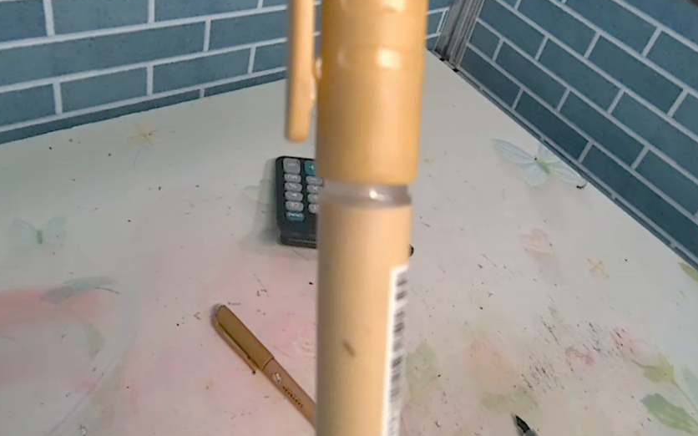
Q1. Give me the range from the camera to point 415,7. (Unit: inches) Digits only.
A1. 2.3

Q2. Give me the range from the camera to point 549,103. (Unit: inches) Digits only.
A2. 31.3

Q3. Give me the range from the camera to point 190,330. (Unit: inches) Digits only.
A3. 17.4

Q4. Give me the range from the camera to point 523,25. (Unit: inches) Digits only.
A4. 31.0

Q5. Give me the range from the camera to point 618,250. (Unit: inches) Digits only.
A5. 24.8

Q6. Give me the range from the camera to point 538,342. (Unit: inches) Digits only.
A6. 20.4

